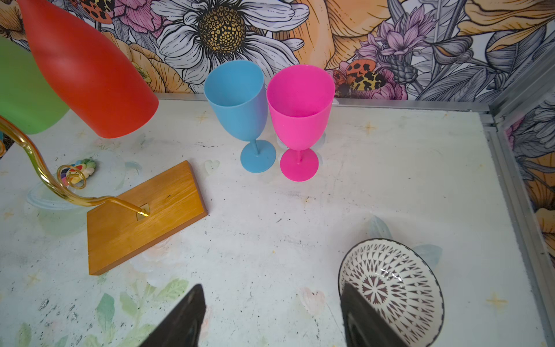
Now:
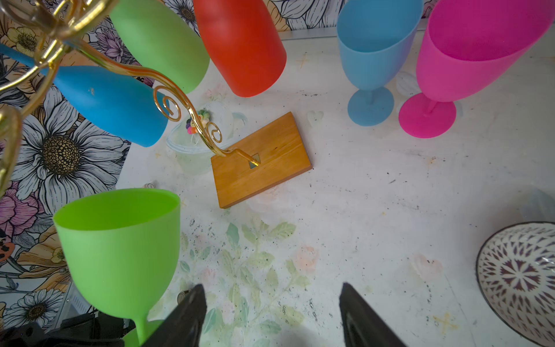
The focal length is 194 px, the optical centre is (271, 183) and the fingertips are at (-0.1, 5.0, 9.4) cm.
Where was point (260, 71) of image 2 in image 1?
[121, 113]
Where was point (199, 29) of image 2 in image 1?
[38, 64]
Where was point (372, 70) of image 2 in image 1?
[240, 122]
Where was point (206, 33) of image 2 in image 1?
[46, 68]
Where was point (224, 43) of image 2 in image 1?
[70, 81]
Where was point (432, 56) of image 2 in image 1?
[275, 114]
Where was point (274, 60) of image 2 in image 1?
[139, 104]
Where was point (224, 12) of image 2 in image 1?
[65, 49]
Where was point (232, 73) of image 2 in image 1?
[86, 112]
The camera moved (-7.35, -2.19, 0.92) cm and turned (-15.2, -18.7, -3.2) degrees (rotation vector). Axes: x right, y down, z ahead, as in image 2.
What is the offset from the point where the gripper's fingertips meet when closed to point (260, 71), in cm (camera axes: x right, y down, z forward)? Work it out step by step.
Same point in image 1: (121, 113)
Lens distortion: small
Corrected for the turn = (121, 113) rotated by (15.2, 18.7, 3.2) degrees = (197, 60)
Parallax in x = 197 - 260 = -63 px
Pixels from centre = 197 - 271 = -74 px
Depth = (focal length * move right - pixels from centre * move ahead) / parallax = (194 * (-7.35) - (-74) * 0.92) / (-63) = (-1425.9 - (-68.08)) / (-63) = -1357.82 / (-63) = 21.6 cm
Right of the camera: about -1.3 cm
Down from the camera: about -11.7 cm
From the fingertips = (right, down, depth) - fingertips = (-1.3, -11.7, 21.6) - (-0.1, 5.0, 9.4) = (-1.2, -16.7, 12.2) cm
Between the fingers? no
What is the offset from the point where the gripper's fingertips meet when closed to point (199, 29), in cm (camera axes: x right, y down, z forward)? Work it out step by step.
Same point in image 1: (38, 64)
Lens distortion: small
Corrected for the turn = (38, 64) rotated by (15.2, 18.7, 3.2) degrees = (132, 18)
Parallax in x = 132 - 199 = -67 px
Pixels from centre = 132 - 271 = -139 px
Depth = (focal length * move right - pixels from centre * move ahead) / parallax = (194 * (-7.35) - (-139) * 0.92) / (-67) = (-1425.9 - (-127.88)) / (-67) = -1298.02 / (-67) = 19.4 cm
Right of the camera: about -7.2 cm
Down from the camera: about -14.4 cm
From the fingertips = (right, down, depth) - fingertips = (-7.2, -14.4, 19.4) - (-0.1, 5.0, 9.4) = (-7.1, -19.4, 10.0) cm
Between the fingers? no
